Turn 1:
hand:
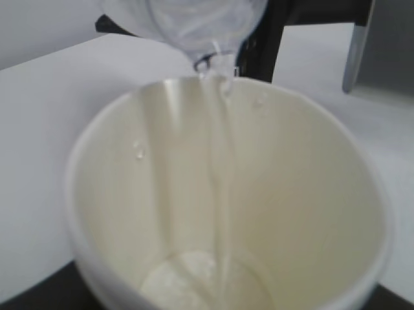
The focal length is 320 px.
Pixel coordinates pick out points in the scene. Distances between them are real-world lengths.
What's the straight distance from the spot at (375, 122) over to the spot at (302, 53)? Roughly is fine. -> It comes to 14 centimeters.
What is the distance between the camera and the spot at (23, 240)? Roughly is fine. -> About 18 centimeters from the camera.
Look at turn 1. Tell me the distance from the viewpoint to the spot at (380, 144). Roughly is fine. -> The depth is 25 centimeters.
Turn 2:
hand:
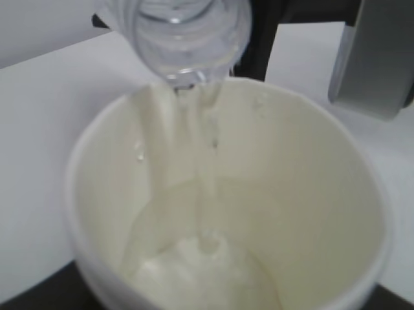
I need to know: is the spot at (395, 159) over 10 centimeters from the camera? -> yes
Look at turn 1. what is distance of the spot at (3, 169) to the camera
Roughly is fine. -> Maybe 23 centimeters.
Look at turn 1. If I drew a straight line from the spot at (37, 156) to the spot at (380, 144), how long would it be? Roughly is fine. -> My estimate is 26 centimeters.
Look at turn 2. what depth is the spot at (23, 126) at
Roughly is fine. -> Close to 26 centimeters.
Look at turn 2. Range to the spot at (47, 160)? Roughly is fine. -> It's about 23 centimeters away.
